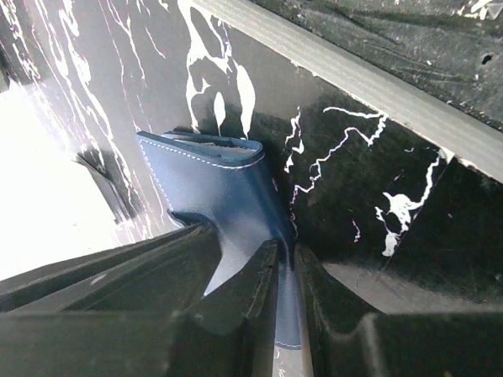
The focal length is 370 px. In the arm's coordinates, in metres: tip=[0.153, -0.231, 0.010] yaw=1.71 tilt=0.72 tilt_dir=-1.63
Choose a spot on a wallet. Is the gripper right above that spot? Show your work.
Wallet: pixel (210, 172)
Spot straight below the gripper: (293, 242)
Gap right in the picture ≈ -0.027 m
Gap up in the picture ≈ 0.031 m
Picture right, in the arm's axes = (cos(yaw), sin(yaw)) = (cos(1.71), sin(1.71)) = (-0.139, 0.990)
Picture up, in the arm's axes = (-sin(yaw), cos(yaw)) = (-0.990, -0.139)
Move = gap right × picture right + gap up × picture up = -0.027 × (-0.139, 0.990) + 0.031 × (-0.990, -0.139) = (-0.027, -0.031) m
Goal = tip + move = (0.153, -0.231) + (-0.027, -0.031) = (0.126, -0.262) m
Distance to move = √((-0.027)² + (-0.031)²) = 0.041 m
Lined up (within 0.02 m)? 0.041 ≥ 0.02, so no
